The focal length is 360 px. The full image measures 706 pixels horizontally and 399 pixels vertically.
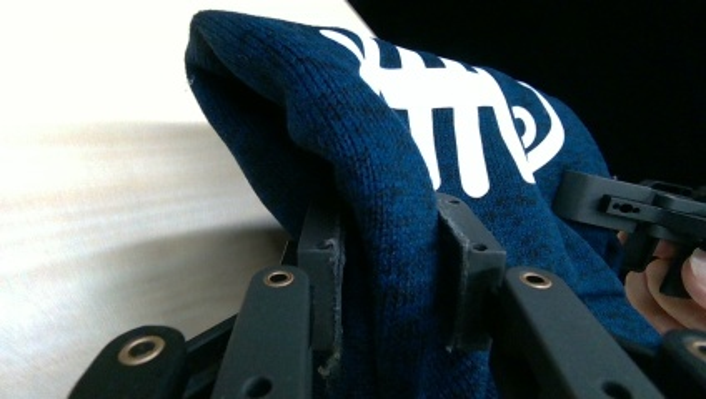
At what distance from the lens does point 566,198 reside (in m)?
0.173

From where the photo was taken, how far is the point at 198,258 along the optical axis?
0.491 ft

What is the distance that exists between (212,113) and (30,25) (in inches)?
5.70

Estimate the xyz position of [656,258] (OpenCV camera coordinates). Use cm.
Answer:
(16.3, 3.2, 19.2)

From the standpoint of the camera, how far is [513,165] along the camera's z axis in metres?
0.148

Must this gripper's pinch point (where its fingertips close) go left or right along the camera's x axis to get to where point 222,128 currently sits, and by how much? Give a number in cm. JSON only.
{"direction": "left", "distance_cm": 4.7}

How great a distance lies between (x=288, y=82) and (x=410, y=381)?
0.245ft

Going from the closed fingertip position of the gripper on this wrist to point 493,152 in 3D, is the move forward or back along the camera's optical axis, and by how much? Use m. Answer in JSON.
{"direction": "forward", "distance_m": 0.035}

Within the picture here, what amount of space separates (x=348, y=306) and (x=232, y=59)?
0.068 metres

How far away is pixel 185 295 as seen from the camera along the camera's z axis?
5.45 inches

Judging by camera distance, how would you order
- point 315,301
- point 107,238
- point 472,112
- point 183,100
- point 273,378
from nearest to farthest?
point 273,378, point 315,301, point 107,238, point 472,112, point 183,100

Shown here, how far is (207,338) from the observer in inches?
2.59

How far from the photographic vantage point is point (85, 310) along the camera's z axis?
0.118 m

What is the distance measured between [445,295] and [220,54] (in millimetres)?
82

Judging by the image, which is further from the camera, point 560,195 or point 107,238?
point 560,195

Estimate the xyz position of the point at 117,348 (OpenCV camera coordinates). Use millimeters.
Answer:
(-37, 23, 56)

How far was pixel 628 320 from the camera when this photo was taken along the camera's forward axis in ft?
0.526

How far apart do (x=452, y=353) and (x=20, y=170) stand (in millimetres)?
160

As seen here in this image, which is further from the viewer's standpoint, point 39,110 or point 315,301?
point 39,110

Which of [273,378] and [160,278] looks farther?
[160,278]

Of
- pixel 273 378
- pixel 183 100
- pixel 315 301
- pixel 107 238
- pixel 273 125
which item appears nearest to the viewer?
pixel 273 378

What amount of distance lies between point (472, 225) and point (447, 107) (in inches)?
3.17

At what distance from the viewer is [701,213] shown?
0.529 ft

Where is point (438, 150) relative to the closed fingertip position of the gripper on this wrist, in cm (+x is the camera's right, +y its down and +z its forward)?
(2.3, -2.6, 2.5)

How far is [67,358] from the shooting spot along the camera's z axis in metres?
0.108

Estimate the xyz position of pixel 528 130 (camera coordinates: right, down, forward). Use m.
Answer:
(0.084, -0.033, 0.173)

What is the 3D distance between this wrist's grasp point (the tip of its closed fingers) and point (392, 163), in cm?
3.5
